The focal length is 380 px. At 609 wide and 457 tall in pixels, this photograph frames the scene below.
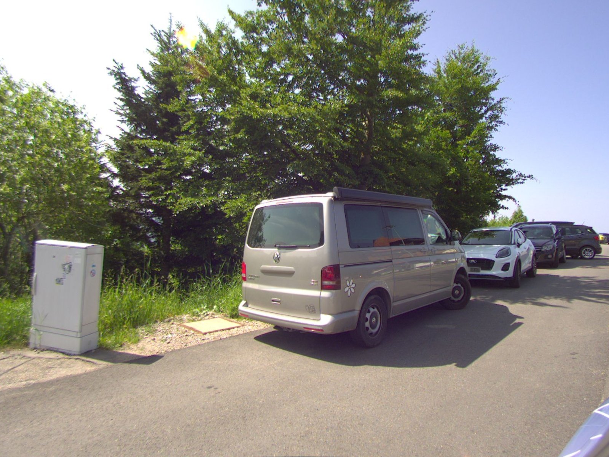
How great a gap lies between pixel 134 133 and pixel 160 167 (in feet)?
4.02

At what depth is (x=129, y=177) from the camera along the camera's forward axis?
39.3 ft

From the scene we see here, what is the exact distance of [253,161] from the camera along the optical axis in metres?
10.8

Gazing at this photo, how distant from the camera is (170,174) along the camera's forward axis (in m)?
11.1

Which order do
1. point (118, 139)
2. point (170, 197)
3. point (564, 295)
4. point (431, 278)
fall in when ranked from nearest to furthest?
point (431, 278)
point (564, 295)
point (170, 197)
point (118, 139)

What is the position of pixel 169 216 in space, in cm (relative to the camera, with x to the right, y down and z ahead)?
(-499, -41, 1390)

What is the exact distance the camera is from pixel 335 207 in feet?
15.2

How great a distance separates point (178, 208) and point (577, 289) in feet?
31.8

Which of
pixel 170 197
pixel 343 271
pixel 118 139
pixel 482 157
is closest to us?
pixel 343 271

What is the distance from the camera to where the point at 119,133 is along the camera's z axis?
464 inches

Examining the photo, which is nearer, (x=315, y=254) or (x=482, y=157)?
(x=315, y=254)

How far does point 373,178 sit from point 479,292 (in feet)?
11.9

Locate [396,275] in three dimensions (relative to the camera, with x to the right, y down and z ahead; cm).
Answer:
(127, 63, 527)

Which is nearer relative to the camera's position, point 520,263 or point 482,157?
point 520,263

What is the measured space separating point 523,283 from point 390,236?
6.25 m

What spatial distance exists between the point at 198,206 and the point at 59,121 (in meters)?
4.09

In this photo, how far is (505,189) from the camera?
18708mm

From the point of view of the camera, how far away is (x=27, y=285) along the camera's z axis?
16.0 feet

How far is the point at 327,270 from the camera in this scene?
4.44 meters

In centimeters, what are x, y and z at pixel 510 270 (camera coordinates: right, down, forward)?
(504, 99, 928)

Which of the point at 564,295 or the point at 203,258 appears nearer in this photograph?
the point at 564,295

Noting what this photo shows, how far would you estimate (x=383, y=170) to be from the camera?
10936 mm

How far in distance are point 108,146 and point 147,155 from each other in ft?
12.3
